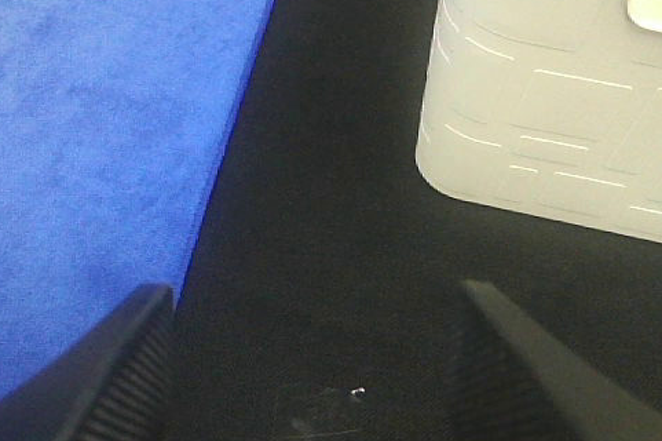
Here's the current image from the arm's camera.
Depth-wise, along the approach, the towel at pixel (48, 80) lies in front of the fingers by 370 millimetres.
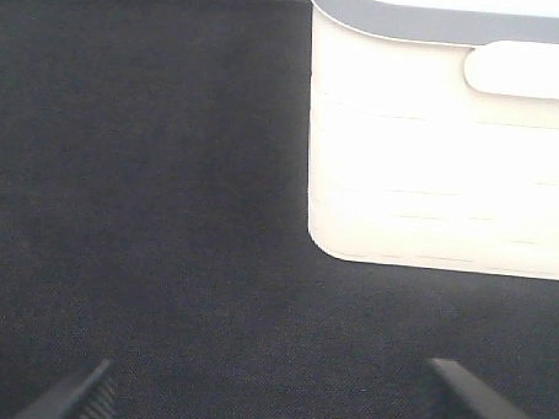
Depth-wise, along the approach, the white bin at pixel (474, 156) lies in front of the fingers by 235 millimetres.
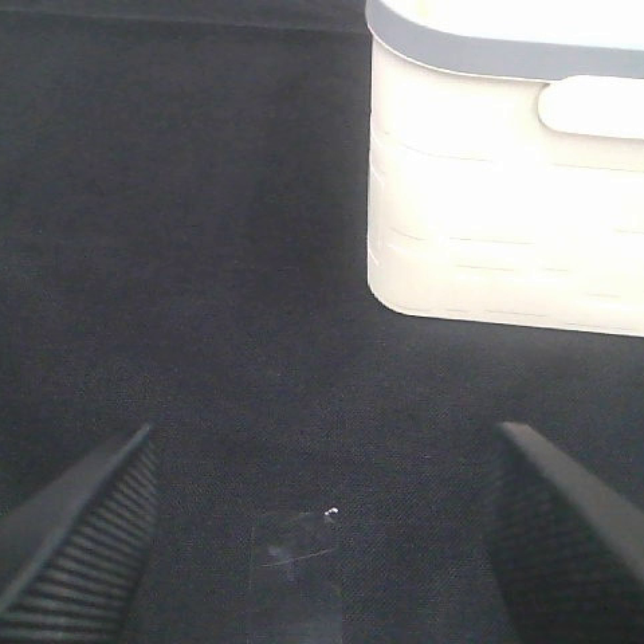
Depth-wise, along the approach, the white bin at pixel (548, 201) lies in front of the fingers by 235 millimetres.
